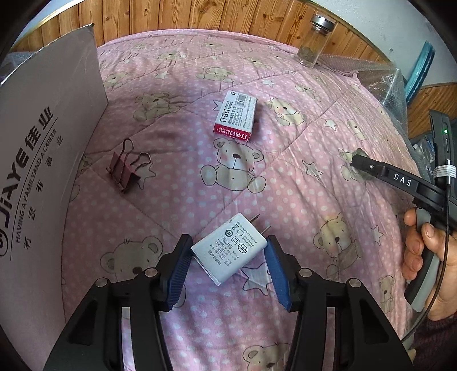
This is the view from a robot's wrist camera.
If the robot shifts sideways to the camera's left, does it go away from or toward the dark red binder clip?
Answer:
toward
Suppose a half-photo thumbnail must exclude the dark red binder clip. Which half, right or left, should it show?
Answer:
right
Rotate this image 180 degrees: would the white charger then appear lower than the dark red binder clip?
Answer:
no
